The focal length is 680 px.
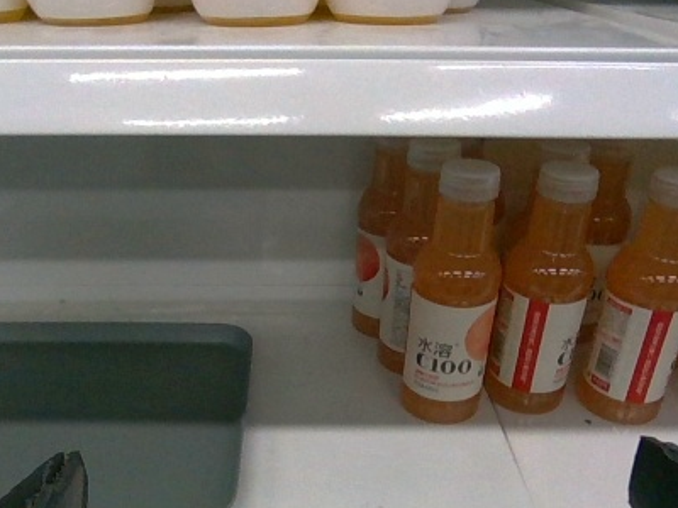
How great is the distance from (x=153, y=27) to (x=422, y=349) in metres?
0.302

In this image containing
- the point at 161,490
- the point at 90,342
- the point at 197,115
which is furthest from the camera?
the point at 90,342

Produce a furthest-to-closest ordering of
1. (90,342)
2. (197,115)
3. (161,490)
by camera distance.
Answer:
(90,342)
(161,490)
(197,115)

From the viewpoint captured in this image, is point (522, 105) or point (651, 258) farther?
point (651, 258)

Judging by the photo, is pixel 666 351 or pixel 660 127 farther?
pixel 666 351

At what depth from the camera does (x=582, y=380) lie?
0.553 m

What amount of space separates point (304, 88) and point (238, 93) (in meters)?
0.026

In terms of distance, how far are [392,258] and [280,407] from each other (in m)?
0.150

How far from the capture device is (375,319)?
2.047 ft

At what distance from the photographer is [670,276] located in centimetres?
49.0

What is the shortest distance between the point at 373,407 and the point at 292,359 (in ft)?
0.303

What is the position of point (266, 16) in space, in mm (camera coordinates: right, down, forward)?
(-34, -110, 326)

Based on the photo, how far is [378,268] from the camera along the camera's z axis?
604 mm

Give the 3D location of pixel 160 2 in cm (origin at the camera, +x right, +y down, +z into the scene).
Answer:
(-9.0, -12.6, 35.0)

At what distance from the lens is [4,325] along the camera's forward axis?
614 millimetres

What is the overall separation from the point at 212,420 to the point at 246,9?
1.003 feet

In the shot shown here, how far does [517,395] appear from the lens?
1.765ft

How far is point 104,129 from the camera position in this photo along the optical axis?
26.8 centimetres

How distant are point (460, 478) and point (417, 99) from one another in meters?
0.293

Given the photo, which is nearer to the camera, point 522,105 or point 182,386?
point 522,105

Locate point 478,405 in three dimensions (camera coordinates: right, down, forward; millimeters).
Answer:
(112, 122, 545)

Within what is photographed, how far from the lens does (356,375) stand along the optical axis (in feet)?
1.917

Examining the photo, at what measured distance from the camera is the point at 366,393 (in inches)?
22.11
